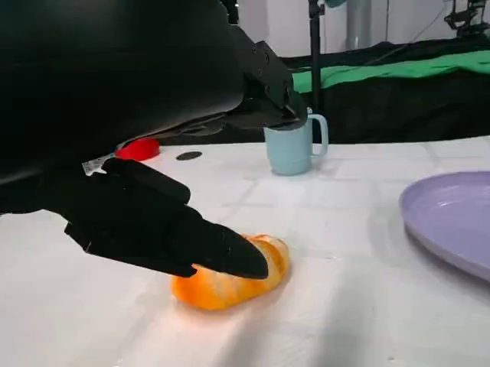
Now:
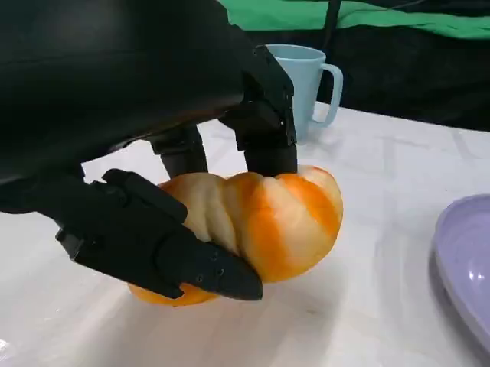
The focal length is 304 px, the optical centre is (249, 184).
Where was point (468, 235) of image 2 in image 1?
[427, 202]
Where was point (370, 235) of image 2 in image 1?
[362, 215]
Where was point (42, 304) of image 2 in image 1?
[159, 276]
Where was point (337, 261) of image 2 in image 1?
[339, 232]
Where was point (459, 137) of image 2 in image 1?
[429, 147]
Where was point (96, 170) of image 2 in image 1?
hidden
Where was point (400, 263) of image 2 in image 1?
[383, 226]
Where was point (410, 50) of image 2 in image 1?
[383, 92]
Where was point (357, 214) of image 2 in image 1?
[351, 206]
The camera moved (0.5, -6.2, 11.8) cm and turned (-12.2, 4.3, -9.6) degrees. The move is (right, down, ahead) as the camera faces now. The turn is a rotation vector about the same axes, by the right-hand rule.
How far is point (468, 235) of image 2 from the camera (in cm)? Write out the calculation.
Match in image 1: (427, 202)
Lens distortion: small
Without the rotation = (427, 202) rotated by (12.2, -4.3, 9.6) degrees = (398, 164)
Disparity in y = 164 - 235 = -71 px
Pixels from centre = 164 - 184 = -20 px
Depth = (focal length * move down - pixels from centre * move ahead) / disparity = (304 * (-6.2) - (-20) * 11.8) / (-71) = (-1884.8 - (-236)) / (-71) = -1648.8 / (-71) = 23.2 cm
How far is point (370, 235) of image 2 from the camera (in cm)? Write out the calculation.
Match in image 1: (362, 215)
Lens distortion: small
Without the rotation = (362, 215) rotated by (12.2, -4.3, 9.6) degrees = (335, 166)
Disparity in y = 166 - 235 = -69 px
Pixels from centre = 166 - 184 = -18 px
Depth = (focal length * move down - pixels from centre * move ahead) / disparity = (304 * (-6.2) - (-18) * 11.8) / (-69) = (-1884.8 - (-212.4)) / (-69) = -1672.4 / (-69) = 24.2 cm
